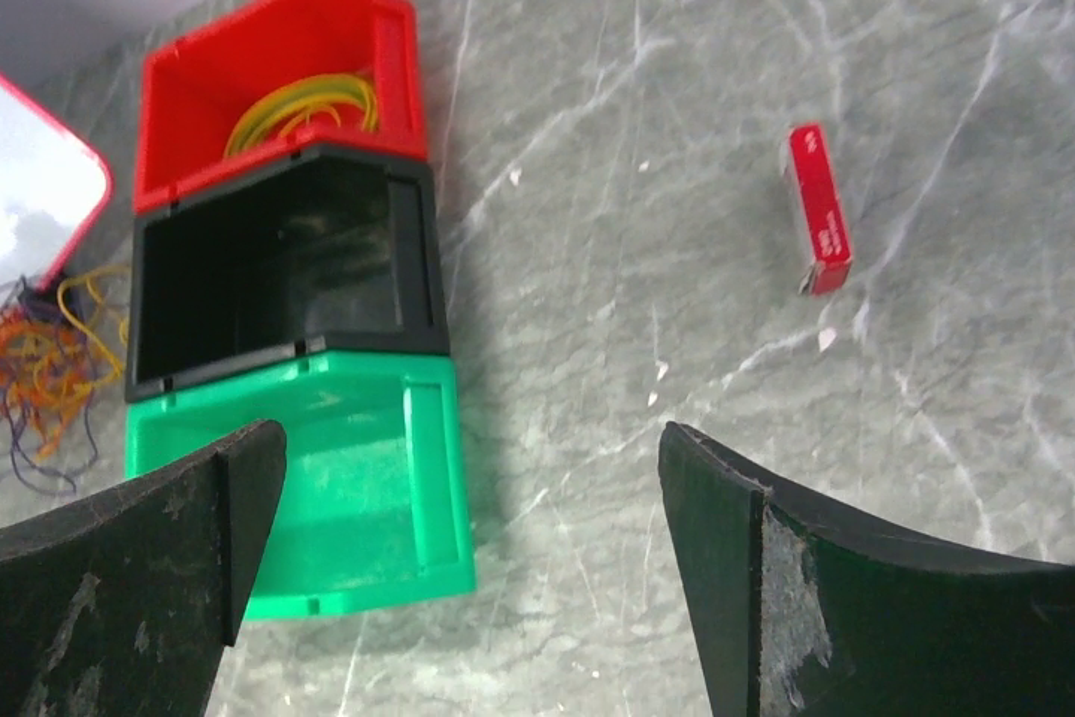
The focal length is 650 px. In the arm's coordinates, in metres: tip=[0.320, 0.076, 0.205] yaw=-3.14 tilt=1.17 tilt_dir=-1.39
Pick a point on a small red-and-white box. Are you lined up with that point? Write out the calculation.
Small red-and-white box: at (806, 160)
Where the gripper would land if lowered vertically: (635, 487)
Gap right in the picture ≈ 0.092 m
Gap up in the picture ≈ 0.139 m
Picture right, in the arm's axes = (cos(yaw), sin(yaw)) = (cos(-3.14), sin(-3.14)) = (-1.000, -0.002)
Picture up, in the arm's axes = (-sin(yaw), cos(yaw)) = (0.002, -1.000)
Move = gap right * picture right + gap up * picture up = 0.092 * (-1.000, -0.002) + 0.139 * (0.002, -1.000) = (-0.092, -0.139) m
Goal = tip + move = (0.320, 0.076) + (-0.092, -0.139) = (0.228, -0.063) m
Length of the move = sqrt((-0.092)^2 + (-0.139)^2) = 0.167 m
Lined up (within 0.02 m)? 0.167 >= 0.02, so no
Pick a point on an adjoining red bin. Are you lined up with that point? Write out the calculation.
Adjoining red bin: at (284, 41)
Where the gripper would land if lowered vertically: (635, 487)
Gap right in the picture ≈ -0.203 m
Gap up in the picture ≈ 0.288 m
Picture right, in the arm's axes = (cos(yaw), sin(yaw)) = (cos(-3.14), sin(-3.14)) = (-1.000, -0.002)
Picture up, in the arm's axes = (-sin(yaw), cos(yaw)) = (0.002, -1.000)
Move = gap right * picture right + gap up * picture up = -0.203 * (-1.000, -0.002) + 0.288 * (0.002, -1.000) = (0.204, -0.288) m
Goal = tip + move = (0.320, 0.076) + (0.204, -0.288) = (0.524, -0.212) m
Length of the move = sqrt(0.204^2 + (-0.288)^2) = 0.353 m
Lined up (within 0.02 m)? 0.353 >= 0.02, so no
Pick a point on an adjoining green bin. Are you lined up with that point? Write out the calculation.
Adjoining green bin: at (371, 548)
Where the gripper would land if lowered vertically: (635, 487)
Gap right in the picture ≈ -0.153 m
Gap up in the picture ≈ -0.032 m
Picture right, in the arm's axes = (cos(yaw), sin(yaw)) = (cos(-3.14), sin(-3.14)) = (-1.000, -0.002)
Picture up, in the arm's axes = (-sin(yaw), cos(yaw)) = (0.002, -1.000)
Move = gap right * picture right + gap up * picture up = -0.153 * (-1.000, -0.002) + (-0.032) * (0.002, -1.000) = (0.153, 0.032) m
Goal = tip + move = (0.320, 0.076) + (0.153, 0.032) = (0.473, 0.108) m
Length of the move = sqrt(0.153^2 + 0.032^2) = 0.156 m
Lined up (within 0.02 m)? 0.156 >= 0.02, so no
